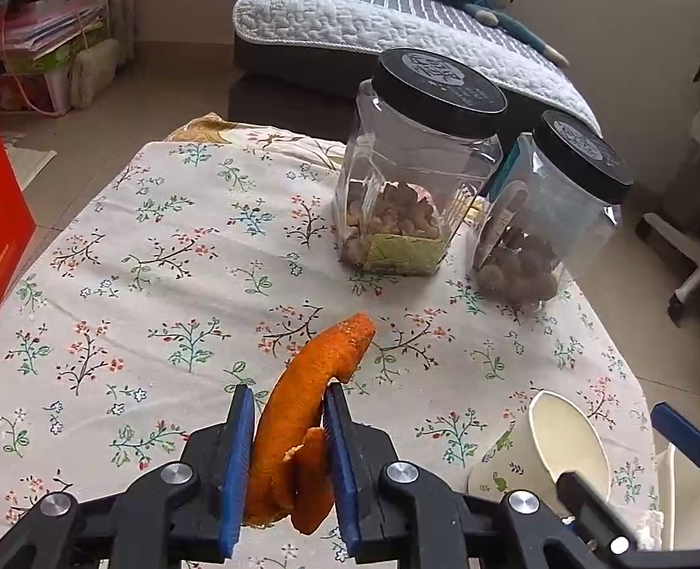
Would the surface at (113,62) be farther from the viewpoint than the surface at (337,345)?
Answer:
yes
Along the viewing direction, how far away is the floral tabletop near (139,286) (metres)?
Answer:
0.276 m
Of the two, the surface at (259,434) and the surface at (504,128), which is closest to the camera?
Answer:
the surface at (259,434)
Estimate, in the real 3D scene, the distance from the surface at (337,345) to the floral tabletop near (139,286). Answer in metres.
Answer:
0.223 m
The surface at (399,426) or the surface at (541,54), farther from camera?
Answer:
the surface at (541,54)
How far is the surface at (541,54) located from the surface at (479,31) (metres)?
Answer:
0.152 m
What depth does the camera see the surface at (479,31) at (metres)?
Answer:
0.524 m
